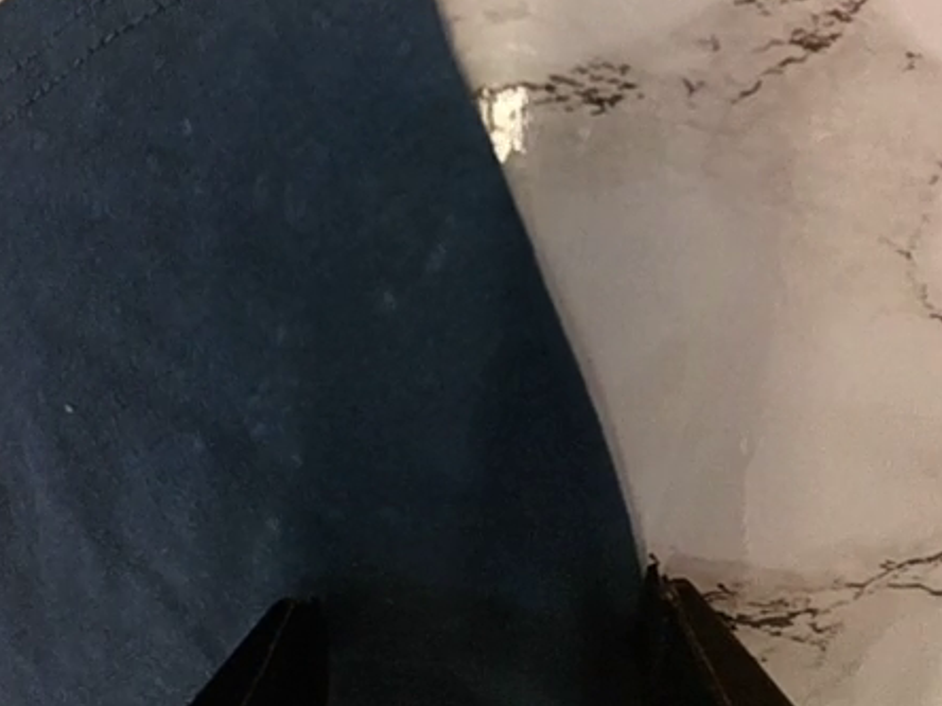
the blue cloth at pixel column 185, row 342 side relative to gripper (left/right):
left
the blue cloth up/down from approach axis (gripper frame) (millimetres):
up by 34
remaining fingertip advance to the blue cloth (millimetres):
24
